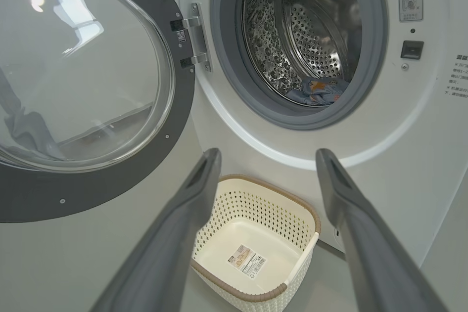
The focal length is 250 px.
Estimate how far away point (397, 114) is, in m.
0.32
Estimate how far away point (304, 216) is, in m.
0.50
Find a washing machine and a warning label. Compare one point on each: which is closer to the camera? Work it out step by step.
Washing machine: at (130, 61), depth ≈ 40.2 cm
Warning label: at (247, 260), depth ≈ 53.8 cm
Comparison: 40.2 < 53.8
Closer: washing machine
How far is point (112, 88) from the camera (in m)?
0.39
